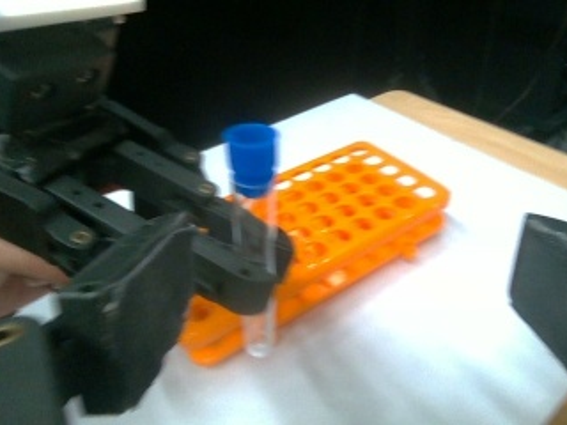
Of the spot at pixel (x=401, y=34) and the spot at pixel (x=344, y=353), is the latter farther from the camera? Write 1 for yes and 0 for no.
0
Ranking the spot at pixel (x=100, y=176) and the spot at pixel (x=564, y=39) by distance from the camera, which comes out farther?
the spot at pixel (x=564, y=39)
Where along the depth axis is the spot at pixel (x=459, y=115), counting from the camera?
54.8 centimeters
